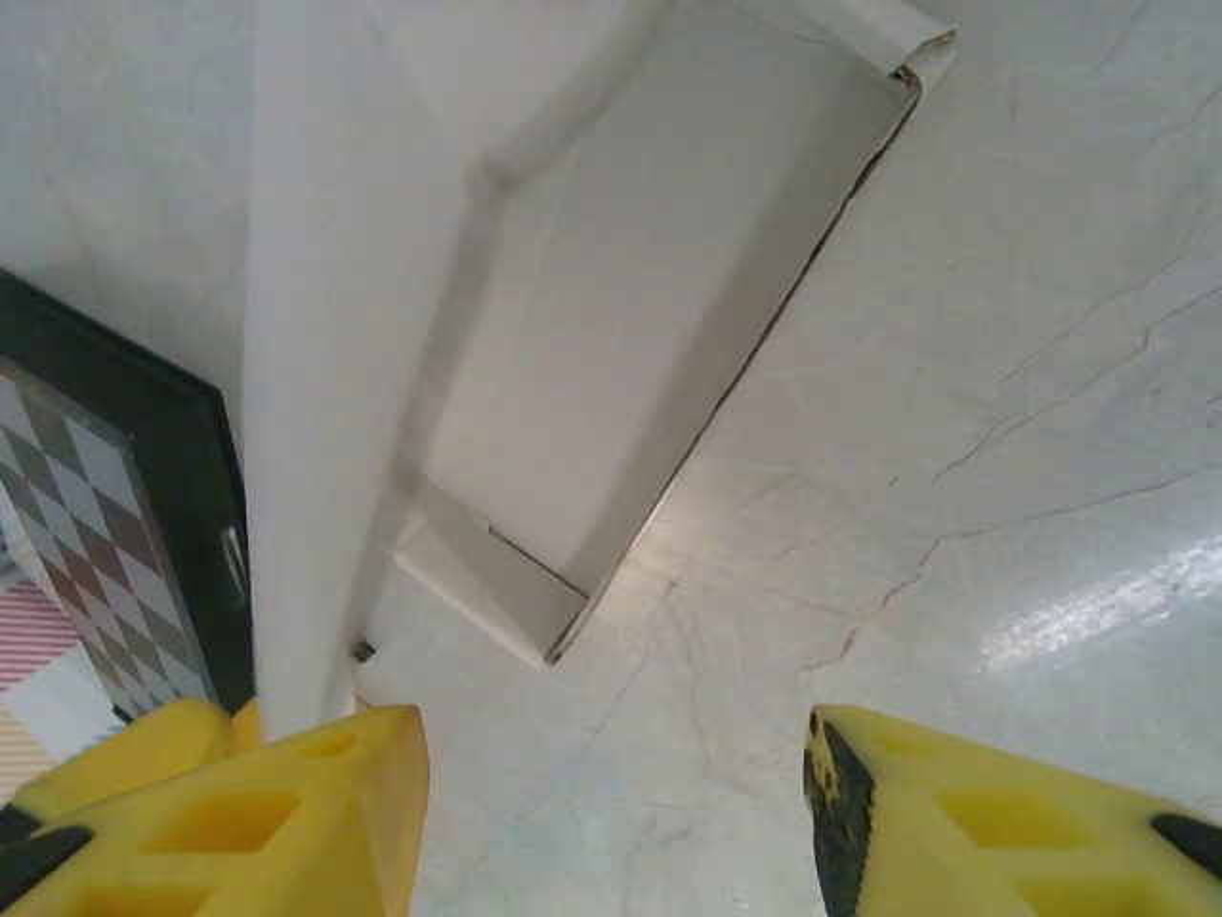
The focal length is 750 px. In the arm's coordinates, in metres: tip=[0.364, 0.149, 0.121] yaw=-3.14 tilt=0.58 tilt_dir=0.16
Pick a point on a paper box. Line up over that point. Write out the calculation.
Paper box: at (632, 344)
Going straight down, the gripper lands at: (869, 407)
Gap right in the picture ≈ -0.062 m
Gap up in the picture ≈ 0.003 m
Picture right, in the arm's axes = (cos(yaw), sin(yaw)) = (cos(-3.14), sin(-3.14)) = (-1.000, -0.002)
Picture up, in the arm's axes = (-sin(yaw), cos(yaw)) = (0.002, -1.000)
Move = gap right × picture right + gap up × picture up = -0.062 × (-1.000, -0.002) + 0.003 × (0.002, -1.000) = (0.062, -0.003) m
Target = tip + move = (0.364, 0.149) + (0.062, -0.003) = (0.426, 0.146) m
Length of the move = √(0.062² + (-0.003)²) = 0.062 m
Lined up before moving (within 0.02 m)? 0.062 ≥ 0.02, so no
